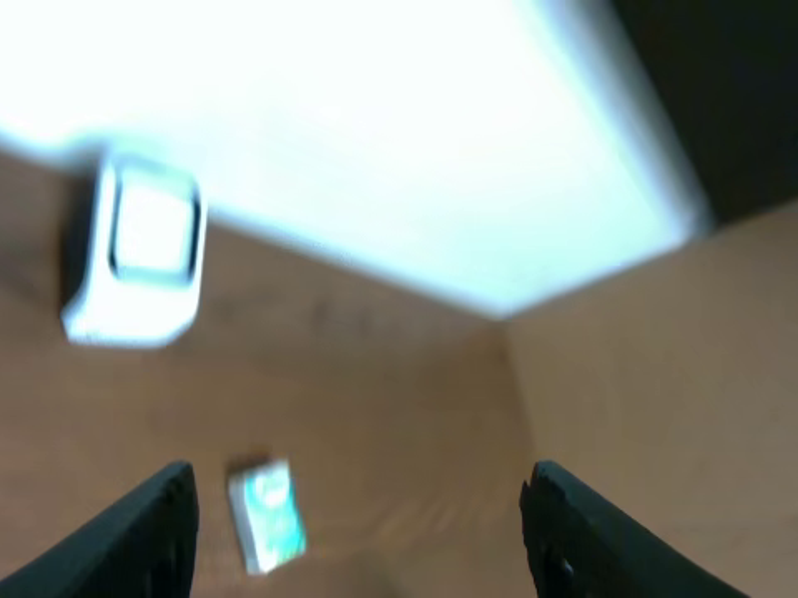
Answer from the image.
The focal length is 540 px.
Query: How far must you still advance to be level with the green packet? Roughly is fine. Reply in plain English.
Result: 25cm ahead.
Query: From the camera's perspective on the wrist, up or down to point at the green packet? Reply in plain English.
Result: In the picture, down.
